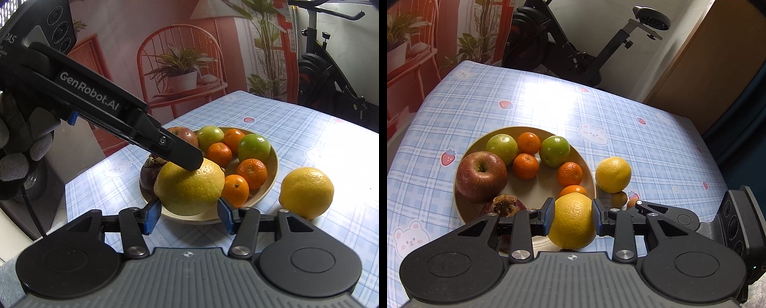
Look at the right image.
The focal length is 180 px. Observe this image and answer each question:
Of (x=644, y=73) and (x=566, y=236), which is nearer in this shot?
(x=566, y=236)

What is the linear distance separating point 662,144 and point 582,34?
1.055 m

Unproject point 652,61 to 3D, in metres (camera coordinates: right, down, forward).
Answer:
(0.520, -0.646, 0.944)

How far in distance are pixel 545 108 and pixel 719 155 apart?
742 mm

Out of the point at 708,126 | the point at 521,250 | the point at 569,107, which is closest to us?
the point at 521,250

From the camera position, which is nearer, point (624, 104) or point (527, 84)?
point (527, 84)

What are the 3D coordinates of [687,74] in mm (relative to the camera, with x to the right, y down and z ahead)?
(435, -327, 512)

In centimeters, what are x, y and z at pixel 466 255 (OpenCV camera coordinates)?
(-4.2, 3.7, 5.3)

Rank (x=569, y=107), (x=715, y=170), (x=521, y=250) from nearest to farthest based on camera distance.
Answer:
(x=521, y=250) → (x=569, y=107) → (x=715, y=170)

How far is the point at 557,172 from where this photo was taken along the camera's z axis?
0.245m

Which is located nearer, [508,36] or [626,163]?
[626,163]

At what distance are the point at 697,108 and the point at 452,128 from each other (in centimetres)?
82.5

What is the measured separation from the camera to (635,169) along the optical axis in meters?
0.338

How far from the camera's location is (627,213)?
0.097 metres

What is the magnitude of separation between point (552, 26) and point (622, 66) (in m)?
0.582

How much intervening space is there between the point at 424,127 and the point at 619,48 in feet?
4.044

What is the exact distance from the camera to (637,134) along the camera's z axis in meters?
0.409

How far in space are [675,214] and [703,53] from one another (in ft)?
2.063

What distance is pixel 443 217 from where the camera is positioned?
0.175 m

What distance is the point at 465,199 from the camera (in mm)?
184

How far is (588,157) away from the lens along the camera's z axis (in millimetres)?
313

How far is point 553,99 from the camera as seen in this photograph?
1.238ft

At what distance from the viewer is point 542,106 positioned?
0.352 meters
